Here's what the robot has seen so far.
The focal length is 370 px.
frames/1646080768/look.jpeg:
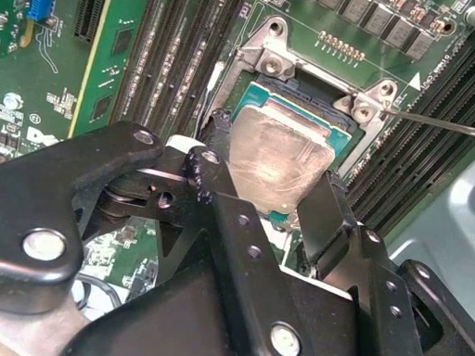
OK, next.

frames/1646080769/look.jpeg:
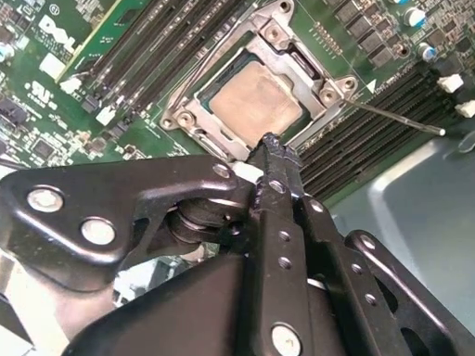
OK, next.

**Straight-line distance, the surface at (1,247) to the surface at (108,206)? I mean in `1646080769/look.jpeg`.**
My estimate is 2.0 cm.

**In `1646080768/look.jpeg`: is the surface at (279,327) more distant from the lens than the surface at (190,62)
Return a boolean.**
False

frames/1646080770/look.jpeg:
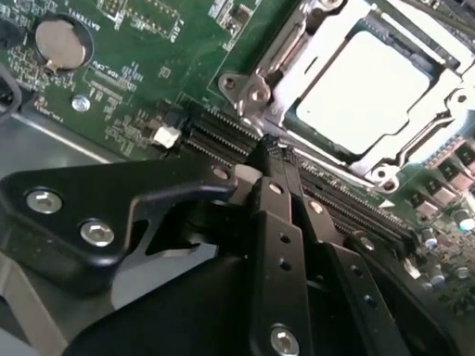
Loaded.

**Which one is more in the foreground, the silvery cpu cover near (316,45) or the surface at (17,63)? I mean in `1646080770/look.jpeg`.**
The silvery cpu cover near (316,45) is closest.

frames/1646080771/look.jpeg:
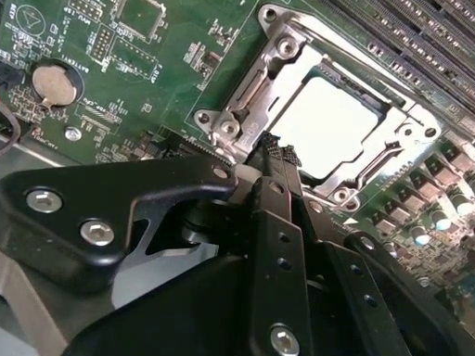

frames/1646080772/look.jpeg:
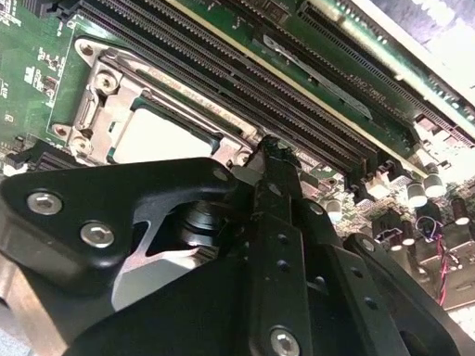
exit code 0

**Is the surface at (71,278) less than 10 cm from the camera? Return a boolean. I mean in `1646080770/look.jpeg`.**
True

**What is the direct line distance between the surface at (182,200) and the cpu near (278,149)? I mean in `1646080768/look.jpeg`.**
Roughly 5.0 cm in a straight line.

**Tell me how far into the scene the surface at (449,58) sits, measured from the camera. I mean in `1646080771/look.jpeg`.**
I'd estimate 15.2 cm.

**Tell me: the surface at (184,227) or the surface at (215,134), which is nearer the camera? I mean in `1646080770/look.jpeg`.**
The surface at (184,227) sits closer.

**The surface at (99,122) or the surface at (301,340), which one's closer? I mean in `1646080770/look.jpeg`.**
The surface at (301,340), I think.

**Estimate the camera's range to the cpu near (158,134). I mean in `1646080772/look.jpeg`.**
The depth is 16.9 cm.

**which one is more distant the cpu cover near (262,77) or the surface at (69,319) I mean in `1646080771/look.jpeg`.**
The cpu cover near (262,77) lies farther out.

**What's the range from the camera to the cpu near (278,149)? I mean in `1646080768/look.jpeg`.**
It's about 14.1 cm away.

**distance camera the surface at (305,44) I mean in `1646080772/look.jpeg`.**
Around 13.5 cm.

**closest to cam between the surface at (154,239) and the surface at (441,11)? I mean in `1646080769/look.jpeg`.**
the surface at (154,239)

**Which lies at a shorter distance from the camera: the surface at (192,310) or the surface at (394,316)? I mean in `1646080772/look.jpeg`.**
Closer: the surface at (192,310)

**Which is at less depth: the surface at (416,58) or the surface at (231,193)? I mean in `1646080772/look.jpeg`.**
It looks like the surface at (416,58) is nearer.

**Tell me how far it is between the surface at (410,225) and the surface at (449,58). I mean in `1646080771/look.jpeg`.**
Estimated: 9.6 cm.

